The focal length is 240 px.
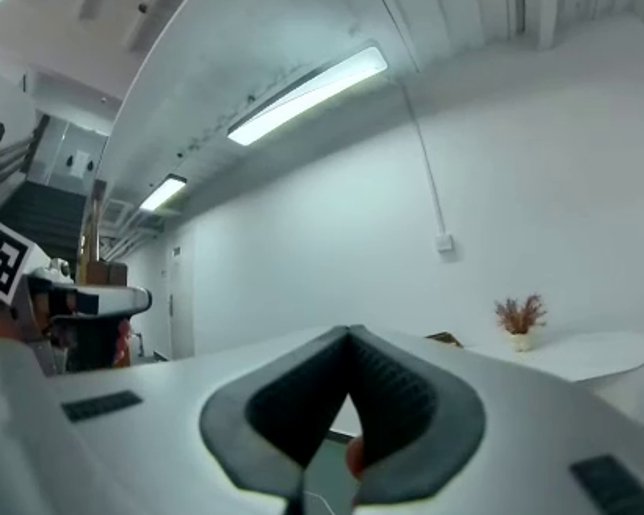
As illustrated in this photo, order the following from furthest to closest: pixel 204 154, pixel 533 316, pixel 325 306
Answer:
1. pixel 204 154
2. pixel 325 306
3. pixel 533 316

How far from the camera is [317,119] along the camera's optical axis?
6.050 ft

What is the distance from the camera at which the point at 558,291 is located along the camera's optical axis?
0.852 meters

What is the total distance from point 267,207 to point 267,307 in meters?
0.898

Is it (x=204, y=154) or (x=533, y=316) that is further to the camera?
(x=204, y=154)

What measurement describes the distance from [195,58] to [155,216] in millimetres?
3569

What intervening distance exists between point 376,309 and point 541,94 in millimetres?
1676

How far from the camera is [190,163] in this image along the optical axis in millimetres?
2443

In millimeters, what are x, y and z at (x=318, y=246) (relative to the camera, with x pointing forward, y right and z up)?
(1756, -24, 80)

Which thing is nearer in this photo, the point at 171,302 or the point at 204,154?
the point at 204,154

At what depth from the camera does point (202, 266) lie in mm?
2824

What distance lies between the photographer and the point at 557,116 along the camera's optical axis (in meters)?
0.777

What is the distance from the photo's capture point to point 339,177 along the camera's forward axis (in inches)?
65.93

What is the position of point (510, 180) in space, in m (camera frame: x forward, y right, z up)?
(0.987, 1.010, 0.376)

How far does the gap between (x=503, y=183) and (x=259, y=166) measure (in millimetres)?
2143

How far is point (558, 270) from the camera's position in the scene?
0.853 m

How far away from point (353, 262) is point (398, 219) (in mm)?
414

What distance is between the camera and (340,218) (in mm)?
1650

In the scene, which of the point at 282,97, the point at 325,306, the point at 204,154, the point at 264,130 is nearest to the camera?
the point at 282,97

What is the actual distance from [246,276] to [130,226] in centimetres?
304.5

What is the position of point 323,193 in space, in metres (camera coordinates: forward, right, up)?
(1.752, 0.008, 0.488)

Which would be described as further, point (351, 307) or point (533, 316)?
point (351, 307)

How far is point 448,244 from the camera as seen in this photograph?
3.858 ft
